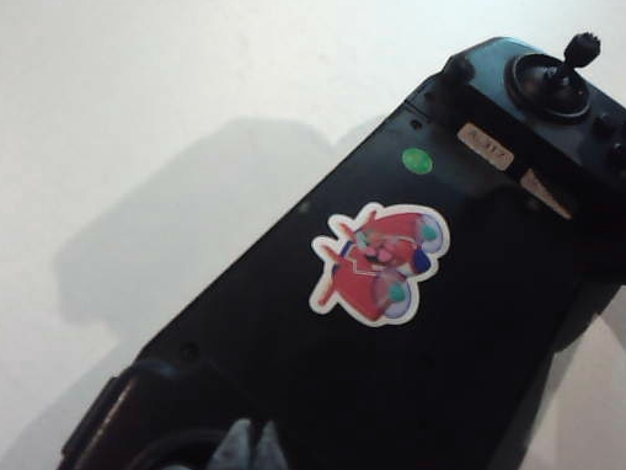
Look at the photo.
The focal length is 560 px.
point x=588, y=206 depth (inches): 7.2
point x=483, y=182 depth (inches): 7.1
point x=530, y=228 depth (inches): 6.9
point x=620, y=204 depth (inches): 7.0
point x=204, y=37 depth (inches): 8.1
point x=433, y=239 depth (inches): 6.5
